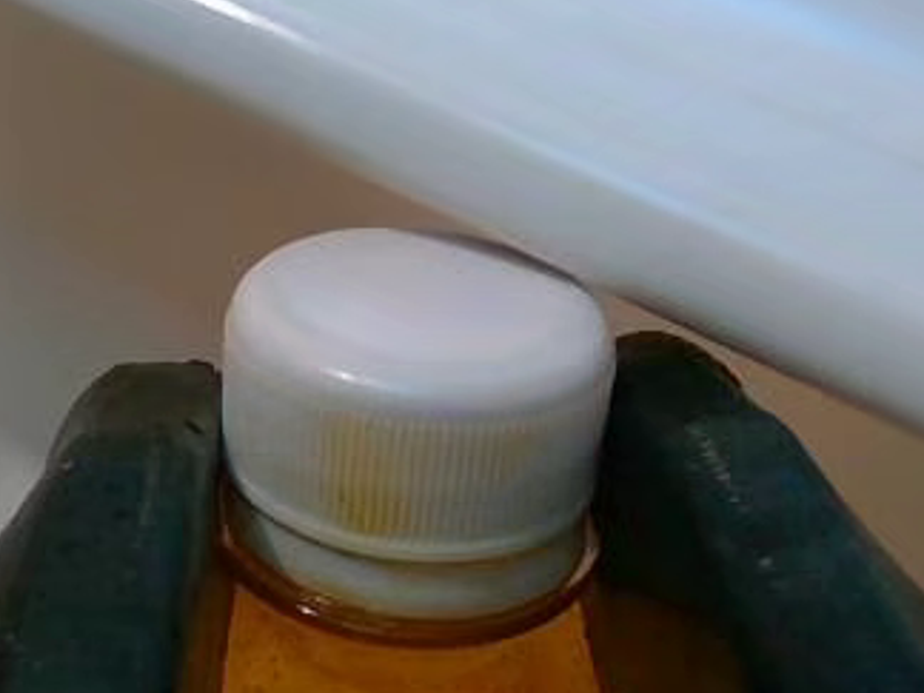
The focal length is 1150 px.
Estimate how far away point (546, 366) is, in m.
0.07
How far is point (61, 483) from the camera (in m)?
0.07
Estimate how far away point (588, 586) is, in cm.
8.1
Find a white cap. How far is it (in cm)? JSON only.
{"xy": [417, 377], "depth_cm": 7.2}
